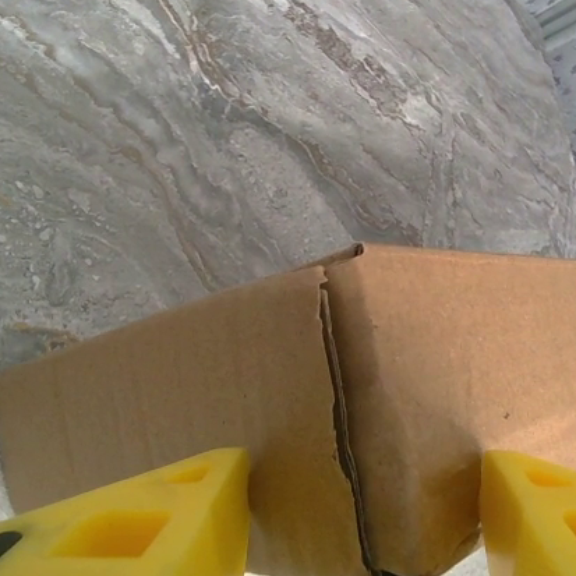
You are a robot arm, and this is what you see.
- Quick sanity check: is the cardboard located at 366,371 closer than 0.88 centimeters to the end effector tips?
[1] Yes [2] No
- [2]
